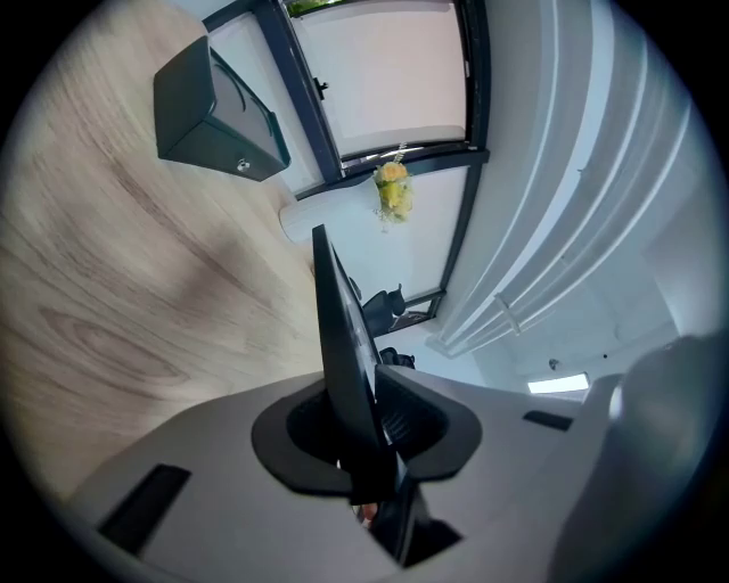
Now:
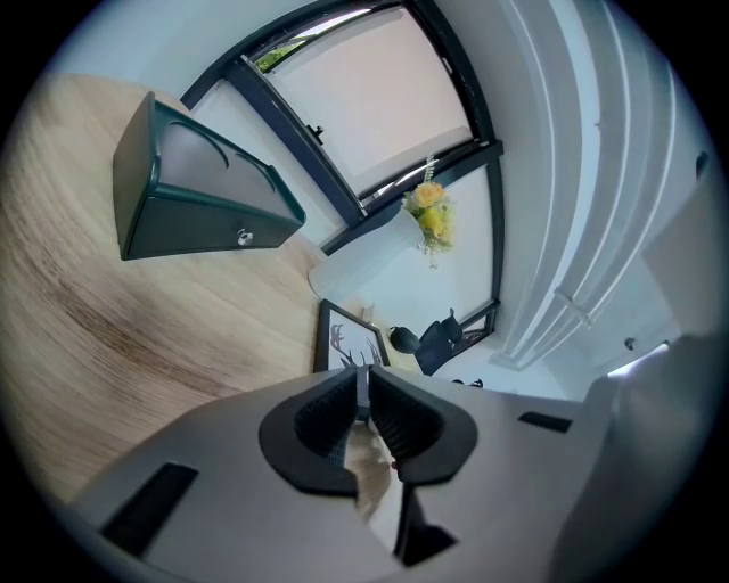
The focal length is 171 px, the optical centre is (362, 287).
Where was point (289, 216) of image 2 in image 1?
[279, 159]
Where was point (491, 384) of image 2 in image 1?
[423, 363]
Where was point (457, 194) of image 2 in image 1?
[430, 182]
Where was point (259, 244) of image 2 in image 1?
[249, 174]
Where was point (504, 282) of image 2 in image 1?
[453, 275]
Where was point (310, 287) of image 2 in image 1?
[279, 221]
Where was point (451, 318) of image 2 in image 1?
[398, 292]
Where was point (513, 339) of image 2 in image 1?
[450, 328]
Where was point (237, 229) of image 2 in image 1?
[239, 158]
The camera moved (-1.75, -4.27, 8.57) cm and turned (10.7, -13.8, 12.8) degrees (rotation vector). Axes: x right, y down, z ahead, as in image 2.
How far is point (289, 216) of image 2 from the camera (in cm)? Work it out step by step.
Match in image 1: (279, 159)
Lens distortion: too large to triangulate
Depth ≈ 24.1 cm
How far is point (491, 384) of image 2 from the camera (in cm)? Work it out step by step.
Match in image 1: (423, 363)
Lens distortion: too large to triangulate
Depth ≈ 234.3 cm
